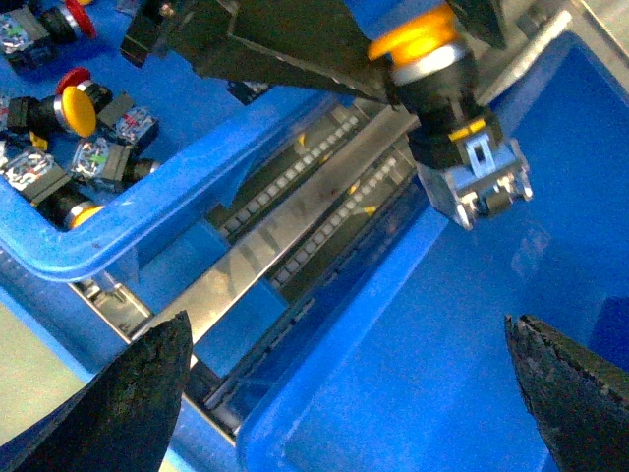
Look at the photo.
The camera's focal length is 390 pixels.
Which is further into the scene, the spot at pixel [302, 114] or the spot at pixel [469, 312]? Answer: the spot at pixel [469, 312]
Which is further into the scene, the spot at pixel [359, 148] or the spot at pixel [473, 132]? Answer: the spot at pixel [359, 148]
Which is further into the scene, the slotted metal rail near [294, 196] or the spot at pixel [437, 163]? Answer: the slotted metal rail near [294, 196]
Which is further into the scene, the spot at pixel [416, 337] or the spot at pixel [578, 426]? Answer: the spot at pixel [416, 337]
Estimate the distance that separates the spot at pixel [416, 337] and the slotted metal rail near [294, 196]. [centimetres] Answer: about 19.5 cm
